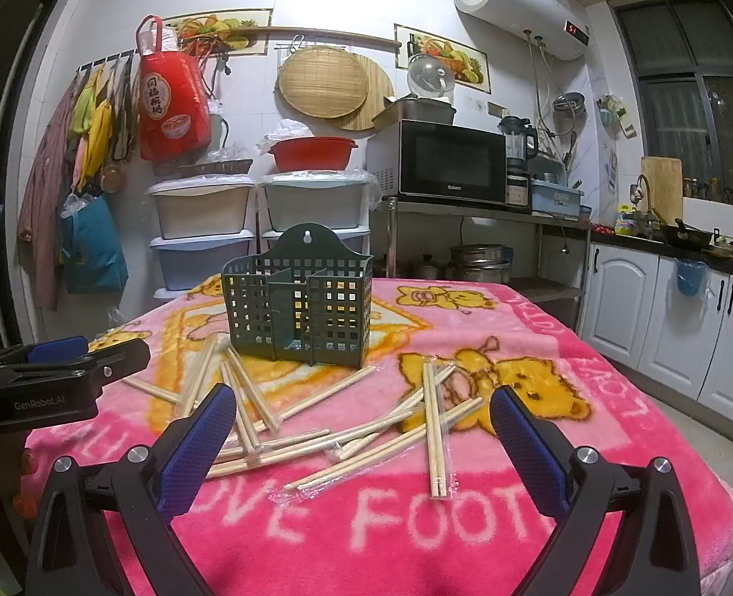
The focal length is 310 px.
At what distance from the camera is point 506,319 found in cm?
52.3

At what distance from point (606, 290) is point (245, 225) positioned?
170.1cm

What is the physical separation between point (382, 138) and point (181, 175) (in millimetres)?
730

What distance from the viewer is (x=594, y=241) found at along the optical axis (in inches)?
52.39

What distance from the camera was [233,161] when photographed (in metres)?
0.858

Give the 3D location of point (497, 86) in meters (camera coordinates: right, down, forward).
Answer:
(0.759, -1.223, 1.385)

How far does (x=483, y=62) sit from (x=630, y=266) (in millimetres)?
1359

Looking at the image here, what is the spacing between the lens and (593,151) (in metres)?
1.429

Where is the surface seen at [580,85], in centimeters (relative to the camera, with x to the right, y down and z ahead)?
(142.2, -141.8, 134.0)

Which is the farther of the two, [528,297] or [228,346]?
[528,297]

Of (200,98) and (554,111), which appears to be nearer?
(200,98)

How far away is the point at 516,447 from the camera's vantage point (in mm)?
85

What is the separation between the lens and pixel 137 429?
8.34 inches

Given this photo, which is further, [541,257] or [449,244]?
[541,257]

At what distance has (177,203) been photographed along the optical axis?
78.9 cm

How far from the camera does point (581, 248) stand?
1415mm

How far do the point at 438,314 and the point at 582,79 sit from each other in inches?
83.60
